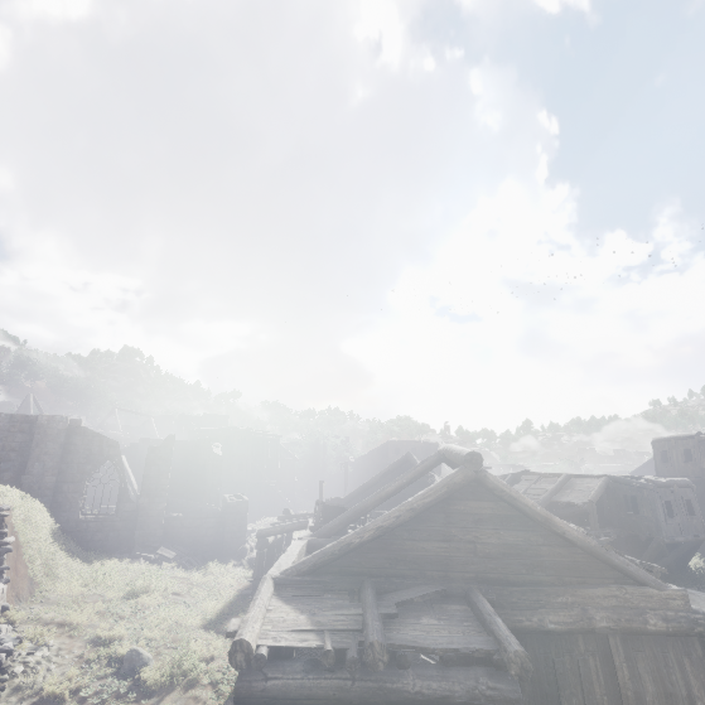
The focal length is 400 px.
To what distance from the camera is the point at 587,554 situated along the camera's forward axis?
357 inches

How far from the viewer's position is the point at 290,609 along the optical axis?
7858mm

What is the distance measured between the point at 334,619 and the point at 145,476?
18.4 meters

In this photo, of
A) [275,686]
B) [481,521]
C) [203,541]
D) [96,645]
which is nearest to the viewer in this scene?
[275,686]

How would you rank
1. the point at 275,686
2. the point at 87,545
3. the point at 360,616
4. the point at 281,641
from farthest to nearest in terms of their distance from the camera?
the point at 87,545 → the point at 360,616 → the point at 281,641 → the point at 275,686

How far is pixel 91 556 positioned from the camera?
17765 millimetres

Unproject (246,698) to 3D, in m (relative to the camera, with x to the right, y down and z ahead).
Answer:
(-1.67, 5.46, 6.31)

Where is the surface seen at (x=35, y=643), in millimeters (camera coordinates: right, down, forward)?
(-8501, 7867, 10607)

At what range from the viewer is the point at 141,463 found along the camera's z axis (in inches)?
1511

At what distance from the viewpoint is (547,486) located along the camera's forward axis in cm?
2689

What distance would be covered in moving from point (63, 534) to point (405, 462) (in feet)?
56.6

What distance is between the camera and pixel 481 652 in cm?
677

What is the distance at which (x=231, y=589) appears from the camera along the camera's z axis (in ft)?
58.3

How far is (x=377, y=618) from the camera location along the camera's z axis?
738 cm

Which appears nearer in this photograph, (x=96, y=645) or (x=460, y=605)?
(x=460, y=605)

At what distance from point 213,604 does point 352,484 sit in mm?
58702

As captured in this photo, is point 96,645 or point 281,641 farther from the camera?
point 96,645

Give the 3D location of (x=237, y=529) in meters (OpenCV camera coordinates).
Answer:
(-6.84, 10.60, 23.78)

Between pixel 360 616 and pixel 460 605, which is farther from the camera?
pixel 460 605

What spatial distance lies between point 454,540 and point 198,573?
51.2 feet

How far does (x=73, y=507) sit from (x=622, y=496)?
30.5m

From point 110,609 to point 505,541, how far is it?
13.2m

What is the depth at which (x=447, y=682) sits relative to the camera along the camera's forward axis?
6.47 metres
